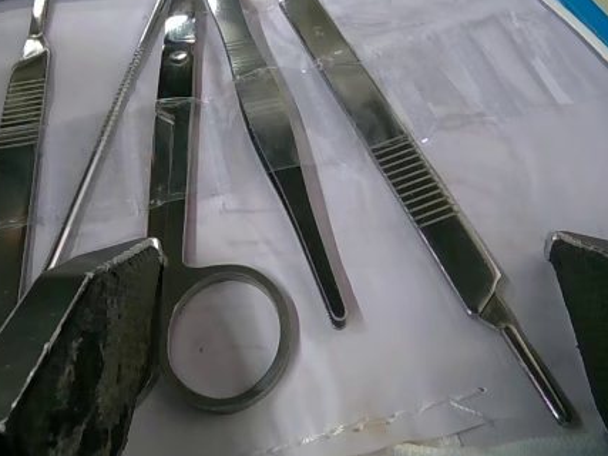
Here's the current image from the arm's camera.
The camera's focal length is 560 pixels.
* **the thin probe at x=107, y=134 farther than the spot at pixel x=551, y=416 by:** 3.9 centimeters
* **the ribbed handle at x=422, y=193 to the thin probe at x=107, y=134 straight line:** 7.1 centimeters
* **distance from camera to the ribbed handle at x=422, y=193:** 11.0 centimeters
